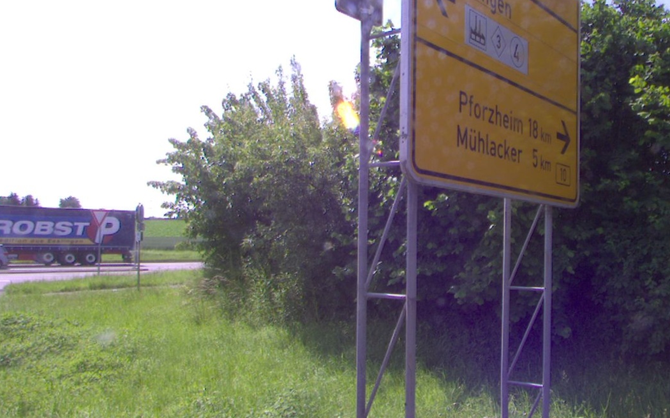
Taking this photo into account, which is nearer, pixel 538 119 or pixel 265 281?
pixel 538 119

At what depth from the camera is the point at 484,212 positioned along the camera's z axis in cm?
759

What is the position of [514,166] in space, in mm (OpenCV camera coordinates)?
(1349, -311, 4586)

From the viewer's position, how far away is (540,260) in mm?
7279

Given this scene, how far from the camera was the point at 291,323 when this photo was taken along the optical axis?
447 inches

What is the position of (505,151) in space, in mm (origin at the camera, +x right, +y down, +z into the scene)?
(1254, -407, 4499)

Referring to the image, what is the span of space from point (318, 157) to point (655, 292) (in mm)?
4960

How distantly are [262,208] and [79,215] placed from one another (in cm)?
3750

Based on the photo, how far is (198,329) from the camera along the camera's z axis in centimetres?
1177

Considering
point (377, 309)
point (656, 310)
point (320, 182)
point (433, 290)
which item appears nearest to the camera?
point (656, 310)

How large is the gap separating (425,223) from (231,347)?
357 centimetres

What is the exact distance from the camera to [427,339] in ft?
30.0

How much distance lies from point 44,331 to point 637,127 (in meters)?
10.0

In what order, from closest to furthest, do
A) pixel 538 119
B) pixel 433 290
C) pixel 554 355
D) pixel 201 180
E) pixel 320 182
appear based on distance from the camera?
pixel 538 119
pixel 554 355
pixel 433 290
pixel 320 182
pixel 201 180

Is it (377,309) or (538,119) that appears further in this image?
(377,309)

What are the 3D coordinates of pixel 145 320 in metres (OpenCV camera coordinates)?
(-3.56, 2.06, 12.50)

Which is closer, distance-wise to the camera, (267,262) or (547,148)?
(547,148)

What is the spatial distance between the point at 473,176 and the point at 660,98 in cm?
347

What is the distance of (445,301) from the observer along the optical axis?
399 inches

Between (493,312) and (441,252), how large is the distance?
4.38ft

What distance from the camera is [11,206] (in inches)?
1784

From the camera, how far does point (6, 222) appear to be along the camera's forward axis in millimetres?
45090

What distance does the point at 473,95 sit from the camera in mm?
4180
